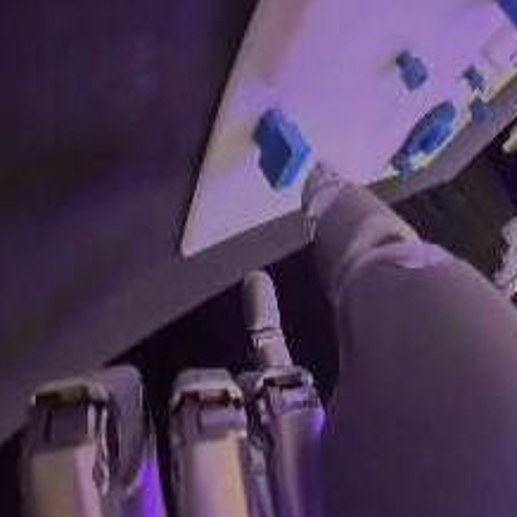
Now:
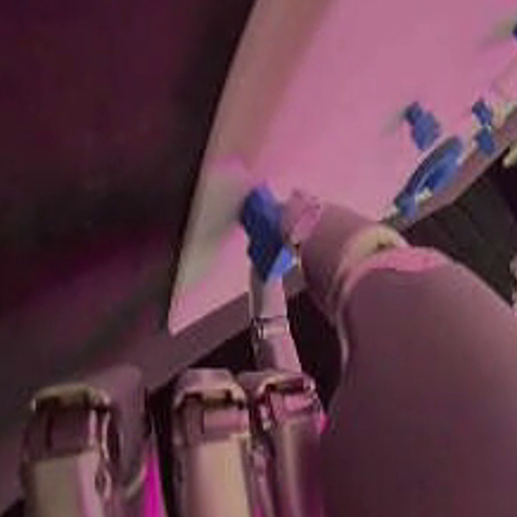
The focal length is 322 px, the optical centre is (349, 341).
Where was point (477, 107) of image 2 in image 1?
[468, 73]
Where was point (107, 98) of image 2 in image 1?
[164, 13]
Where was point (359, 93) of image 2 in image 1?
[357, 36]
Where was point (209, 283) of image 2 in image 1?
[221, 211]
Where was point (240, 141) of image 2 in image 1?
[260, 65]
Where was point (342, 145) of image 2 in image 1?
[343, 87]
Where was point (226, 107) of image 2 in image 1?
[252, 35]
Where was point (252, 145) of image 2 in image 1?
[269, 71]
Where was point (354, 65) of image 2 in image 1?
[354, 10]
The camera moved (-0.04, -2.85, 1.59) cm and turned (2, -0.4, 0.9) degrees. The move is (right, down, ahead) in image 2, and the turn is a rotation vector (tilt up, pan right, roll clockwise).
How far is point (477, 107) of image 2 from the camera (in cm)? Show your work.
Same point in image 1: (468, 73)
Lens distortion: too large to triangulate
Depth ~ 21.6 cm
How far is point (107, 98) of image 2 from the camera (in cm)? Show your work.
Same point in image 1: (164, 13)
Lens distortion: too large to triangulate
Depth ~ 4.9 cm
